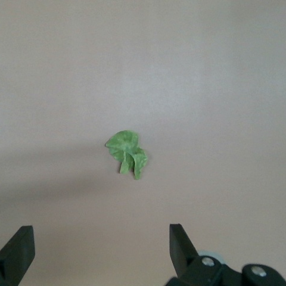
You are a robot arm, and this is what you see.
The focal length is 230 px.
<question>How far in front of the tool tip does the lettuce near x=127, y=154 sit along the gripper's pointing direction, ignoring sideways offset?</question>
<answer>About 0.417 metres.</answer>
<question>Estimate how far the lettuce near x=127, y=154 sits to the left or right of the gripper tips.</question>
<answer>0.039 metres to the right.</answer>
